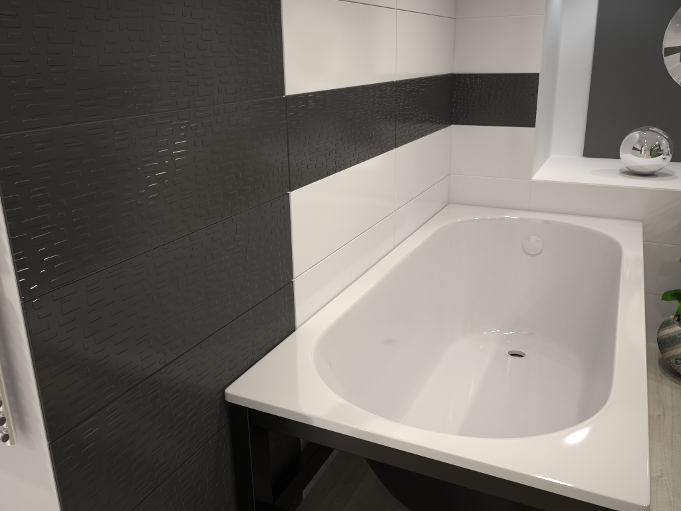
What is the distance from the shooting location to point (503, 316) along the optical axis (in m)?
3.23

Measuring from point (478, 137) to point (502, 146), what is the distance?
0.46 ft

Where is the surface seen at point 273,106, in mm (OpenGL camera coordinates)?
(-185, 360, -1632)

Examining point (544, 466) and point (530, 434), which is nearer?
point (544, 466)

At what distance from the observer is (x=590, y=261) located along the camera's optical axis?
2.90 m

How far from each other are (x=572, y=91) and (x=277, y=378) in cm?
301

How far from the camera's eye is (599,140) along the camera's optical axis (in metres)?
3.75

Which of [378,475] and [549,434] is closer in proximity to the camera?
[549,434]

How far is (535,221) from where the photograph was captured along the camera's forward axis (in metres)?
3.10

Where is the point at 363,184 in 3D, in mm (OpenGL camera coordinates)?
(88, 198, -2263)

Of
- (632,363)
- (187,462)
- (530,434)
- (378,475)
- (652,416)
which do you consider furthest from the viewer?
(652,416)

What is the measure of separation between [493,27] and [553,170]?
0.91 meters

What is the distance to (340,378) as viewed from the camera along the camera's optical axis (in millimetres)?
1978

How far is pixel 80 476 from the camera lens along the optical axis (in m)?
1.16

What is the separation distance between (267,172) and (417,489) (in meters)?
0.98

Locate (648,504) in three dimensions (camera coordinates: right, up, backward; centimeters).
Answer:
(60, -52, -114)

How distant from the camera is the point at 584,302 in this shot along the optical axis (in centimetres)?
294

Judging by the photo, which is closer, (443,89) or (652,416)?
(652,416)

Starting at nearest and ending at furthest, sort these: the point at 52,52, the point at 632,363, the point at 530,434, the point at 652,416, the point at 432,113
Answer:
the point at 52,52
the point at 632,363
the point at 530,434
the point at 652,416
the point at 432,113

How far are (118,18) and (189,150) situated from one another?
319 millimetres

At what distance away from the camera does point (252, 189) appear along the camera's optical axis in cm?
158

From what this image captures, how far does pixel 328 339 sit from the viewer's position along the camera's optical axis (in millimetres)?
1902

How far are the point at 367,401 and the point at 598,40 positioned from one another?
2.72 meters
